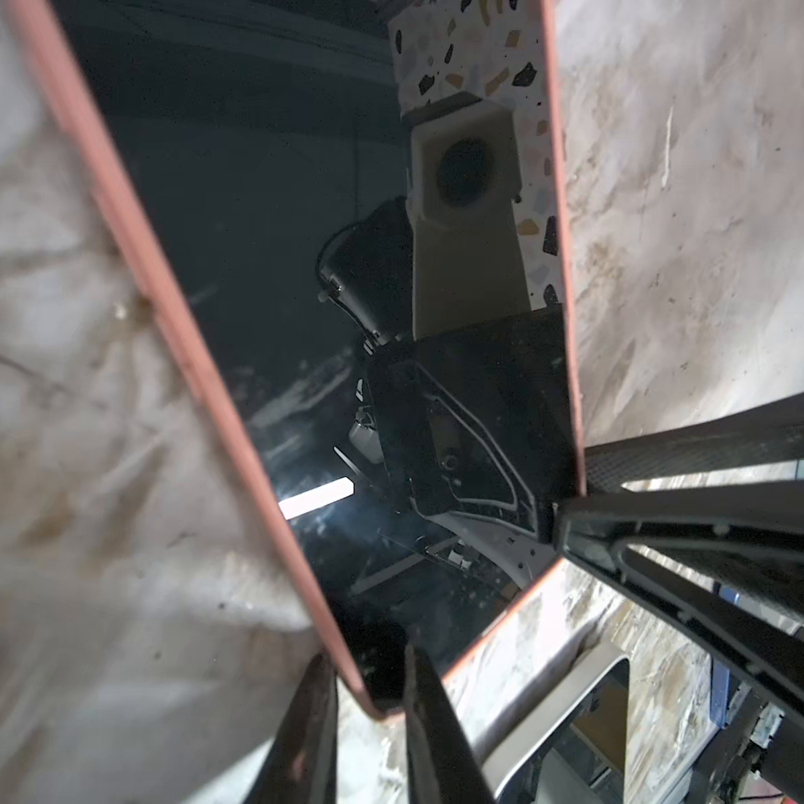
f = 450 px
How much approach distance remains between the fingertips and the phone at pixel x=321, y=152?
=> 2.0 centimetres
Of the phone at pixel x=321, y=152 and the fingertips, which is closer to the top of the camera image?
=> the phone at pixel x=321, y=152
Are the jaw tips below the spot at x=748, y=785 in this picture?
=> no
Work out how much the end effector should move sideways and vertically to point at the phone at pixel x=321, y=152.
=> left: 0.6 centimetres / up: 9.1 centimetres
